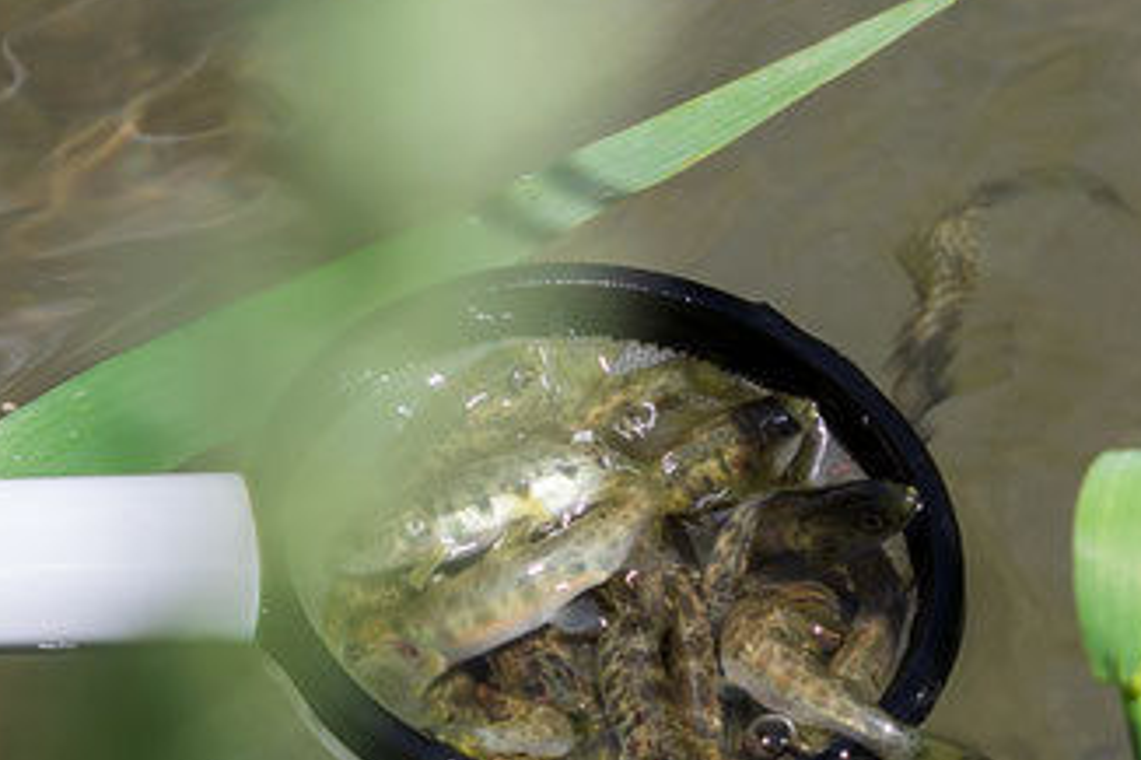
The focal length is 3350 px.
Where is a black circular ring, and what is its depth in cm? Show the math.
Pixel: (645, 323)
Edges: (267, 541), (960, 555)
Apparent span = √((960 − 267)² + (555 − 541)²) = 693 px
Real span ≈ 14.5 cm
Depth = focal length × real span / apparent span = 3350 × 14.5 / 693 = 70.1 cm
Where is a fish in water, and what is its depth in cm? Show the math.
Pixel: (498, 597)
Edges: (362, 681), (656, 502)
Apparent span = √((656 − 362)² + (681 − 502)²) = 344 px
Real span ≈ 7.2 cm
Depth = focal length × real span / apparent span = 3350 × 7.2 / 344 = 70.1 cm
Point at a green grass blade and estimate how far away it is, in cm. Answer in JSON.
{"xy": [323, 302], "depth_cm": 68.3}
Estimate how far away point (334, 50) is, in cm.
81.5
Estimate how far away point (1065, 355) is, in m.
0.780
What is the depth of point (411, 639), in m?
0.709
